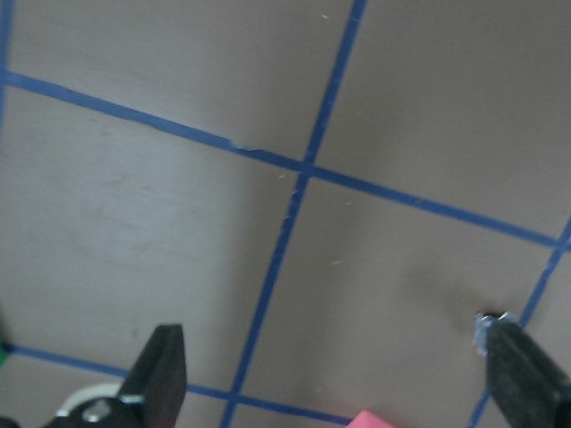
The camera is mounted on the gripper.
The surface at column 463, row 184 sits 0.407 m from the camera.
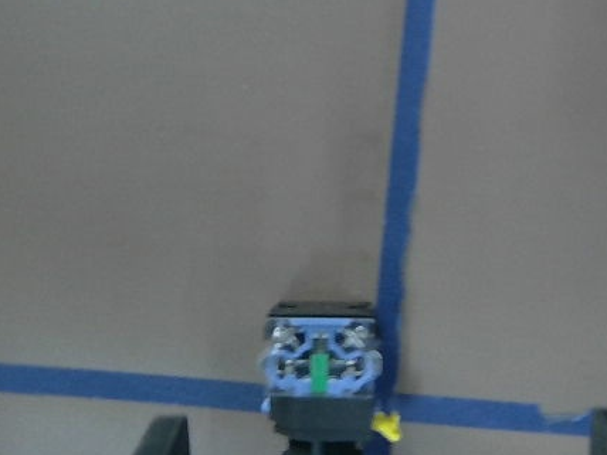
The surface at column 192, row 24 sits 0.219 m from the camera.
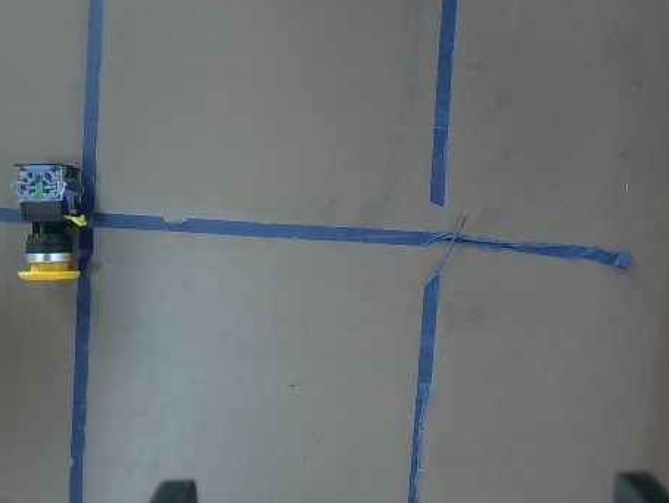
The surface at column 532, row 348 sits 0.469 m from the camera.
